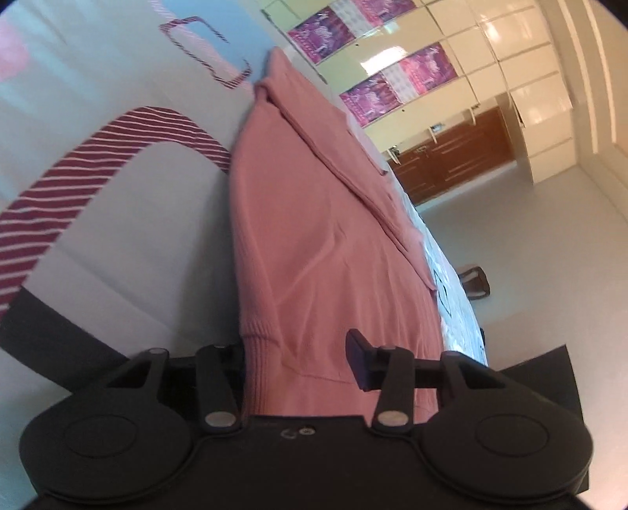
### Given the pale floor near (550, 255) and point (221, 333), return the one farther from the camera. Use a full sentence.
Of the pale floor near (550, 255) and point (221, 333), the camera is farther from the pale floor near (550, 255).

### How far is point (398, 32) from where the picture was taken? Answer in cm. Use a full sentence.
In camera coordinates, point (398, 32) has a depth of 178.8 cm.

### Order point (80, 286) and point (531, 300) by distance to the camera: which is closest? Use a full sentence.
Looking at point (80, 286) and point (531, 300), what sits nearer the lens is point (80, 286).

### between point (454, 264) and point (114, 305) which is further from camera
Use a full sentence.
Comparing point (114, 305) and point (454, 264), the more distant object is point (454, 264).

